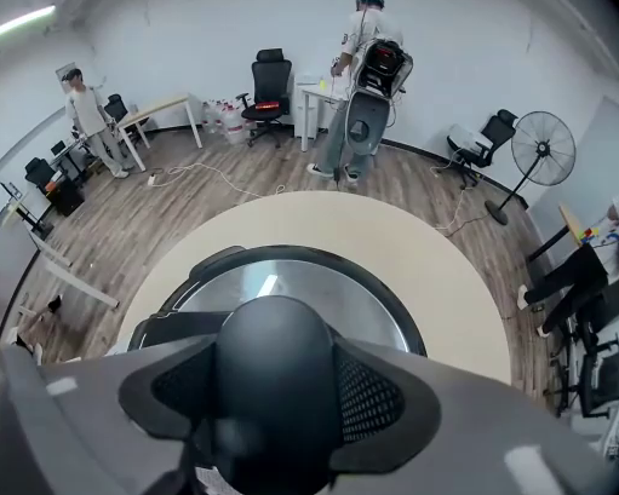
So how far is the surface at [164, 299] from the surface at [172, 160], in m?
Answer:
2.791 m
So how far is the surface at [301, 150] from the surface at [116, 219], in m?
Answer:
2.455 m
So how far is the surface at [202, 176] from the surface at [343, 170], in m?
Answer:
1.656 m
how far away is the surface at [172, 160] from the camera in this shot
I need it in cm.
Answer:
209.1 cm
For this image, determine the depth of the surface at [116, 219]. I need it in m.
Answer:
1.396 m
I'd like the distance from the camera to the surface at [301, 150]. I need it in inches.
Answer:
89.4 in
